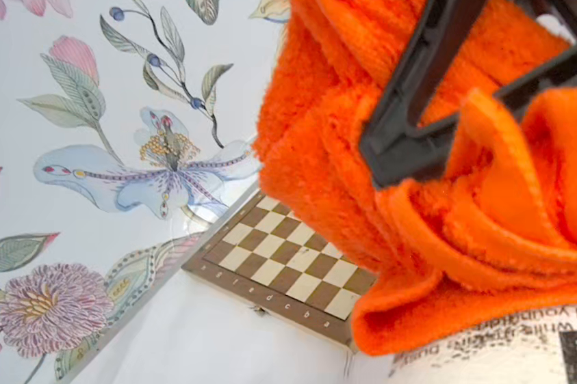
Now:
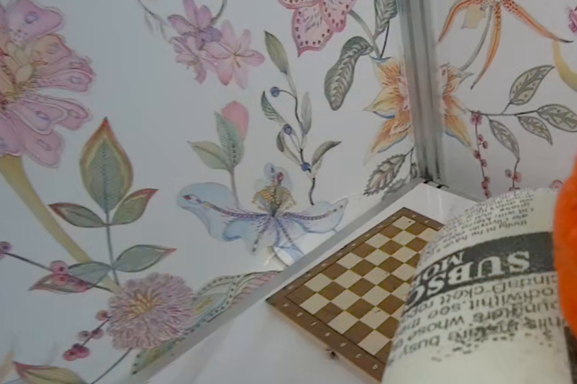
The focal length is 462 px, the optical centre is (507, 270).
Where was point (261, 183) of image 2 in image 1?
[144, 134]
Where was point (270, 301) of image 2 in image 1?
[186, 267]
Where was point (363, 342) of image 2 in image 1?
[291, 290]
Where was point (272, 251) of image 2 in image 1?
[188, 210]
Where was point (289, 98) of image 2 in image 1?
[141, 18]
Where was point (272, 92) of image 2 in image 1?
[113, 15]
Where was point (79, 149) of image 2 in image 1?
out of view
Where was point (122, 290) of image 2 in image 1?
[5, 293]
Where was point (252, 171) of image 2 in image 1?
[126, 121]
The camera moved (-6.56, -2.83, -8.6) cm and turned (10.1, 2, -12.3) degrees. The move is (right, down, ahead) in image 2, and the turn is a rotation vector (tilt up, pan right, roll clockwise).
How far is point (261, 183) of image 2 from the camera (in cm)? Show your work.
In image 1: (144, 134)
Lens distortion: small, but non-square pixels can throw off triangulation
Depth by eye ≈ 59.9 cm
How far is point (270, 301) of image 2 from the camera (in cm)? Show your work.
In image 1: (186, 267)
Lens distortion: small
Corrected for the turn = (186, 267) rotated by (-10.1, -2, 12.3) degrees = (161, 277)
Parallax in x = 161 - 270 = -109 px
Pixels from centre = 161 - 507 = -346 px
Depth = (focal length · move right - pixels from centre · move ahead) / parallax = (462 · (-6.56) - (-346) · (-8.6)) / (-109) = (-3030.72 - 2975.6) / (-109) = -6006.32 / (-109) = 55.1 cm
